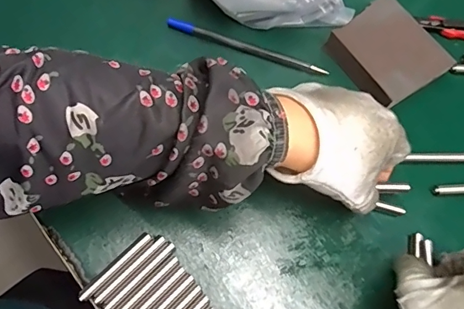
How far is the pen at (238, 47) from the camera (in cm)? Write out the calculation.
Edges: (167, 21), (328, 74)
Physical size parallel to the image plane ~ 14.7 cm
Apparent size = sqrt((328 - 167)**2 + (74 - 21)**2) = 169 px
Focal length ~ 440 px
Distance from the camera = focal length * physical size / apparent size = 440 * 14.7 / 169 = 38.3 cm
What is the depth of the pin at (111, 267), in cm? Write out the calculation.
Edges: (79, 299), (149, 234)
Physical size parallel to the image plane ~ 6.4 cm
Apparent size = sqrt((149 - 79)**2 + (299 - 234)**2) = 96 px
Distance from the camera = focal length * physical size / apparent size = 440 * 6.4 / 96 = 29.3 cm
